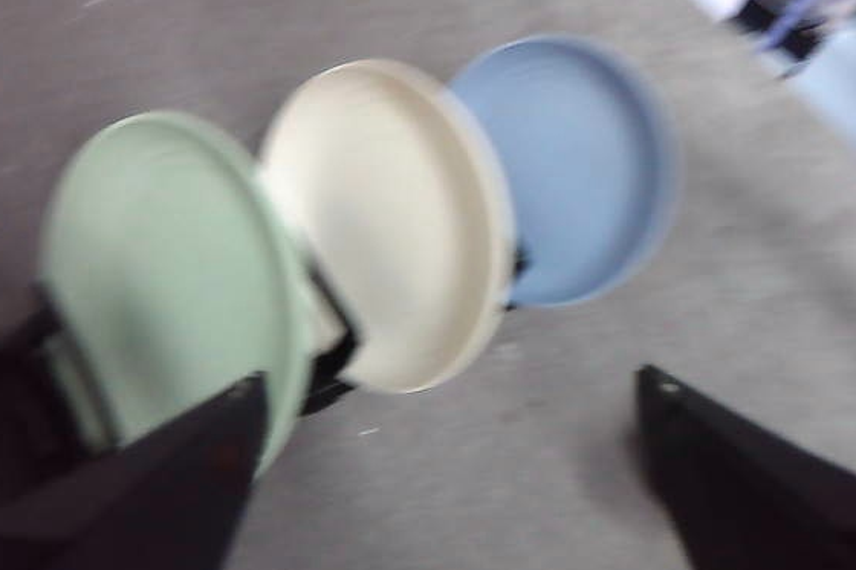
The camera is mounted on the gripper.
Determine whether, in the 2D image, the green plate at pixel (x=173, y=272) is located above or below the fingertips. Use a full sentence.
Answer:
In the 2D image, the green plate at pixel (x=173, y=272) is above the fingertips.
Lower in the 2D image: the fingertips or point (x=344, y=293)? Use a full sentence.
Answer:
The fingertips are lower in the 2D image.
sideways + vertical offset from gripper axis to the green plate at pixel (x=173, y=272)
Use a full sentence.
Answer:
The alignment correction needed for the green plate at pixel (x=173, y=272) in the gripper frame is 6.0 in to the left and 2.8 in down.
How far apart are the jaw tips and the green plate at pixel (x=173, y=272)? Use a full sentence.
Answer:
The gap from the gripper tips to the green plate at pixel (x=173, y=272) is around 11.4 in.
